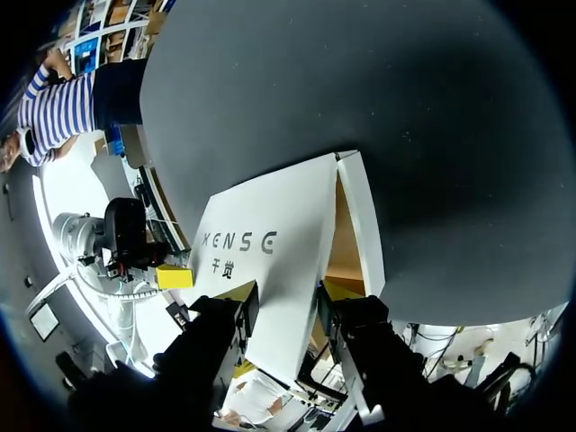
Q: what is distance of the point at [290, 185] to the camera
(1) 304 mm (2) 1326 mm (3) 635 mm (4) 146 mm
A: (4) 146 mm
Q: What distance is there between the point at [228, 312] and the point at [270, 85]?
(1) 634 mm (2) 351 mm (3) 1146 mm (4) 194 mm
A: (4) 194 mm
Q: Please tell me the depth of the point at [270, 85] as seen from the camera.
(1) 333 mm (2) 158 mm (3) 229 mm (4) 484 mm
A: (2) 158 mm
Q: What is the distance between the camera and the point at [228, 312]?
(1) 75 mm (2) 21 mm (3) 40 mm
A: (1) 75 mm
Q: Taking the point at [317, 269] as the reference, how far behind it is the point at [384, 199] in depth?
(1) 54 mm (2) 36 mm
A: (2) 36 mm
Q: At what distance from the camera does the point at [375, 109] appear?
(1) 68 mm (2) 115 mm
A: (2) 115 mm
